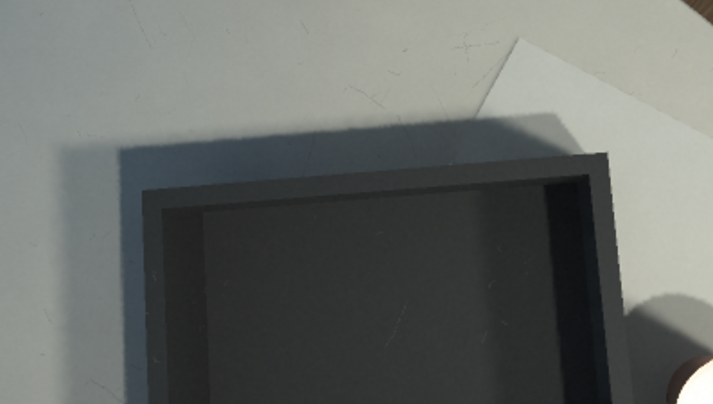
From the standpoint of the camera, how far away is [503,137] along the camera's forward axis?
0.57 metres

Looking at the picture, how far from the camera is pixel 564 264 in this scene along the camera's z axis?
55.8cm

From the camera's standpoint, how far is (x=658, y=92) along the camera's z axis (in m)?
0.56

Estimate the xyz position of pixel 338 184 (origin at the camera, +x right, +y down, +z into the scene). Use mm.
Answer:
(-9, -10, 508)

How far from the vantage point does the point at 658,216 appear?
553mm

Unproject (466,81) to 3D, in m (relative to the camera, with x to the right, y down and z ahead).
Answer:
(0.071, -0.077, 0.576)

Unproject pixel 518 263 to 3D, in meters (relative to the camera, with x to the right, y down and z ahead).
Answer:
(0.100, 0.038, 0.562)

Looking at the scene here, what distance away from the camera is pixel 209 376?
0.59m

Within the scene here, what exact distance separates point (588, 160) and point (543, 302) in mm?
111

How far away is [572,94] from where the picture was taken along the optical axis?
0.56 meters

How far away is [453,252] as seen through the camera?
56.8 cm

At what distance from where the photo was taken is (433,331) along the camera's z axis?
0.57 metres

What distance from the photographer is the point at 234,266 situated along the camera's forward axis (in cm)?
58.9
